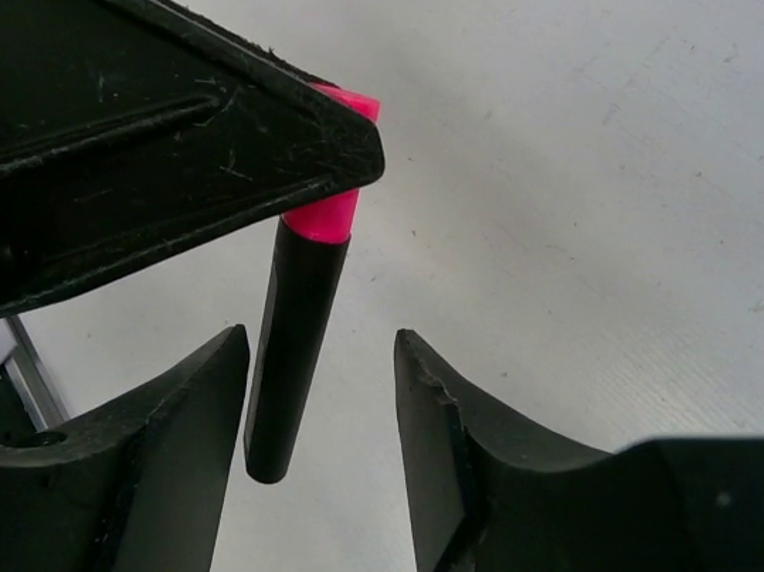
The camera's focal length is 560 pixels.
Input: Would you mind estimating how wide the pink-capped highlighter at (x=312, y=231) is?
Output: 0.6 in
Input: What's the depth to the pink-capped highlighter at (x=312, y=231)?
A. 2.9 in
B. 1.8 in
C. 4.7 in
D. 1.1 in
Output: C
